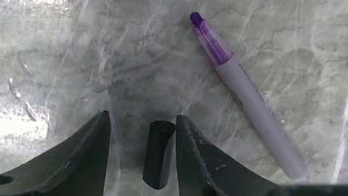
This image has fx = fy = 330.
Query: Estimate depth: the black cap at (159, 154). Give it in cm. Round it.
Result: approx. 15 centimetres
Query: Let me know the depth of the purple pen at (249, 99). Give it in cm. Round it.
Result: approx. 15 centimetres
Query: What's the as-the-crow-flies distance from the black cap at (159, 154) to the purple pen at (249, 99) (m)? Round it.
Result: approx. 0.05 metres
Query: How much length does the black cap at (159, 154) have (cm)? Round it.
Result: approx. 3 centimetres
